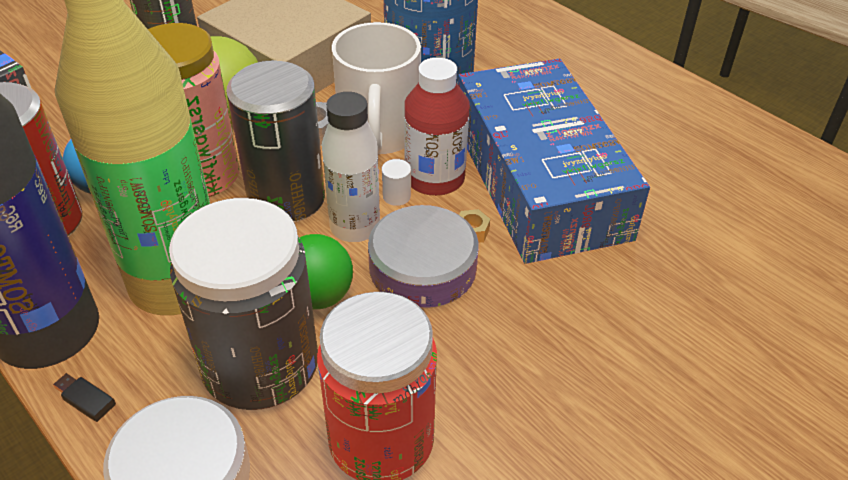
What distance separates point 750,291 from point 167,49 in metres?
0.487

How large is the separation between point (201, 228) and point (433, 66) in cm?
24.8

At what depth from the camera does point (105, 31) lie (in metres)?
0.489

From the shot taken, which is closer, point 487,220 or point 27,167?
point 27,167

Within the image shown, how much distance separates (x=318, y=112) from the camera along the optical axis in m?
0.794

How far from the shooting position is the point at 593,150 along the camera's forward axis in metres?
0.684

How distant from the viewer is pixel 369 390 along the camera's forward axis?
468 mm

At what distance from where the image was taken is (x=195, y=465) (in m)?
0.513

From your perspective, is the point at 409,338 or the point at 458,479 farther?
the point at 458,479

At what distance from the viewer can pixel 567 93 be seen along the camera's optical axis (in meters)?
0.738

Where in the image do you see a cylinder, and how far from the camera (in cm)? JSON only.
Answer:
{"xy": [396, 182], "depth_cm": 70.6}

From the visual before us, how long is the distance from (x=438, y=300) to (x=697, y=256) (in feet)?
0.719

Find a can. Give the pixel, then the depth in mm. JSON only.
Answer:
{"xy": [278, 136], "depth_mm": 638}

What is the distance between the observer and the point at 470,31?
30.51 inches

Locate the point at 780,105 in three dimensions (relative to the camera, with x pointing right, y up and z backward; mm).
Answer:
(977, 369, -2324)

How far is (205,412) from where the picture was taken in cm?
53.9

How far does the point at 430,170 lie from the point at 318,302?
6.51 inches

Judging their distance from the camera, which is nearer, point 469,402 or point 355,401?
point 355,401

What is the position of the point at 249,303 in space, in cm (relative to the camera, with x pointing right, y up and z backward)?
(-10.3, -3.8, -50.3)
